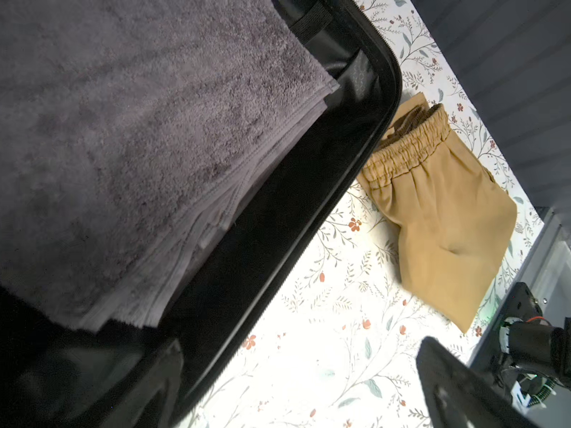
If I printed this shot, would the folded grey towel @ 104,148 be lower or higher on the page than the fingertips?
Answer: higher
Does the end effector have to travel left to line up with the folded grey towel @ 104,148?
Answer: yes
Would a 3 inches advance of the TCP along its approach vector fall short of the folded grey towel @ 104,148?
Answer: yes
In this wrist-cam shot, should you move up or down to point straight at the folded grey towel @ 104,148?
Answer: up
